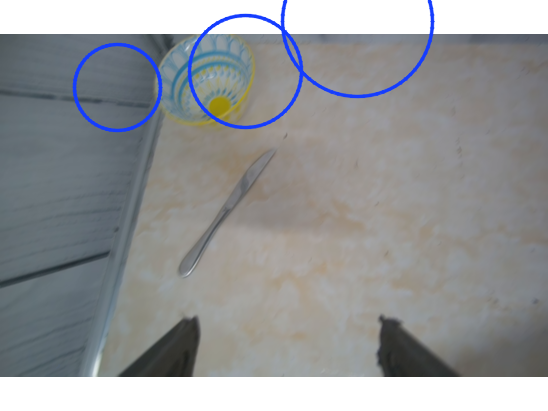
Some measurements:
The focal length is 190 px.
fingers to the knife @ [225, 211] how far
Around 6.5 inches, I'd say.

